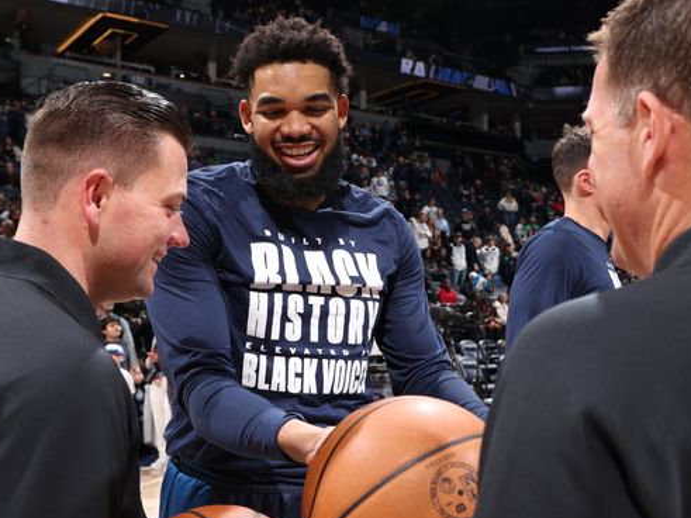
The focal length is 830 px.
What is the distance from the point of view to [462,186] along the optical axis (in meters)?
23.2

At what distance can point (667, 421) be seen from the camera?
67cm

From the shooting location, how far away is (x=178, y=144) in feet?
4.82

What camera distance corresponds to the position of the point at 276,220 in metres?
2.07

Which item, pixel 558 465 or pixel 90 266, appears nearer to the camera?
pixel 558 465

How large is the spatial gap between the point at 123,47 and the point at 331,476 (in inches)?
840

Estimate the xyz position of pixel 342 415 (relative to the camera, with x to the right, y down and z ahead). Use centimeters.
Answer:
(-1, 38, 198)

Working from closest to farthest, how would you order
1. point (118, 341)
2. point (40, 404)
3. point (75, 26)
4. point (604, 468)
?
1. point (604, 468)
2. point (40, 404)
3. point (118, 341)
4. point (75, 26)

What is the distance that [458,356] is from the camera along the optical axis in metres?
10.5

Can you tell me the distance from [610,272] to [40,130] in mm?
2301

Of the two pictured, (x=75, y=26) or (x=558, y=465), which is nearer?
(x=558, y=465)

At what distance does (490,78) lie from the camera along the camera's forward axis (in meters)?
26.6

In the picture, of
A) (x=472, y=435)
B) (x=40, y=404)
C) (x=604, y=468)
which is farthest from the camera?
(x=472, y=435)

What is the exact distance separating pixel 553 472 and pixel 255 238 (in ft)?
4.59

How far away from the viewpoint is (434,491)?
4.19 feet

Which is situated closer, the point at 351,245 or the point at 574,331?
the point at 574,331

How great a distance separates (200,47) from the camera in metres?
22.1

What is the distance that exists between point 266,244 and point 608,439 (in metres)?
1.40

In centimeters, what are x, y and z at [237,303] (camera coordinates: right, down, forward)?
(-26, 11, 196)

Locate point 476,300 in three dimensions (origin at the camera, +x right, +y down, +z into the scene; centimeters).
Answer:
(215, 68, 1367)

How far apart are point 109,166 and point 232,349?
27.0 inches

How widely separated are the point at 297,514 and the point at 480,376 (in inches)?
328

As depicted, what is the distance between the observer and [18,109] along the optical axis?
1606 centimetres
